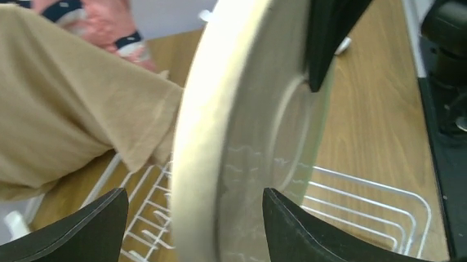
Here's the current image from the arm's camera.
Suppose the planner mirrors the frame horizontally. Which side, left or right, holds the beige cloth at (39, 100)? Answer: Right.
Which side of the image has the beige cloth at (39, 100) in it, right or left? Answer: Left.
